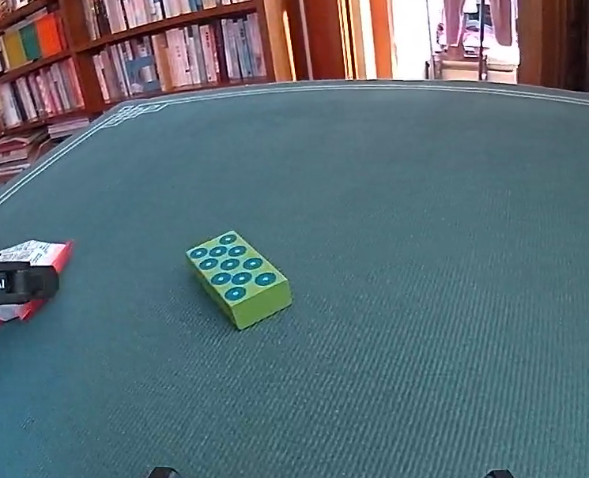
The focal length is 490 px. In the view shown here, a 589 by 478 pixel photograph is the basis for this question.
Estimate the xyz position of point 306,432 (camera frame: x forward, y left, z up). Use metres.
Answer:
(0.160, -0.004, -0.067)

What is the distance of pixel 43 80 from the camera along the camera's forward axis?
5.945 feet

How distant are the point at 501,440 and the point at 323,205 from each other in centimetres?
18.4

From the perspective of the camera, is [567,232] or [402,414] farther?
[567,232]

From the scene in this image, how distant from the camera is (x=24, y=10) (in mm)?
1619

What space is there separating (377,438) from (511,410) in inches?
1.94

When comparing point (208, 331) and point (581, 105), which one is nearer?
point (208, 331)

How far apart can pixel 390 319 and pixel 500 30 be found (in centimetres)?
265.1

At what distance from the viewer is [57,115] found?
1836 millimetres

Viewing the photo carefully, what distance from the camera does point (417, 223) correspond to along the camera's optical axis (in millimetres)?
263

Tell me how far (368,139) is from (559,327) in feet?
0.76

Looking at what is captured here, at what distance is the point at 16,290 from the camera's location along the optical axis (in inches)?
8.12

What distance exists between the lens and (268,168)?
356 millimetres

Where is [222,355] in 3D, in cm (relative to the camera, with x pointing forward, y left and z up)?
(20.0, 3.1, -4.9)

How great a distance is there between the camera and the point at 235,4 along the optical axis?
4.385 feet

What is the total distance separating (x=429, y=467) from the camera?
5.47 inches

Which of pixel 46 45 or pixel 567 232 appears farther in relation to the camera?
pixel 46 45

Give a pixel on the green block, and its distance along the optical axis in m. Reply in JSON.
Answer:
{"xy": [239, 280], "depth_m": 0.219}
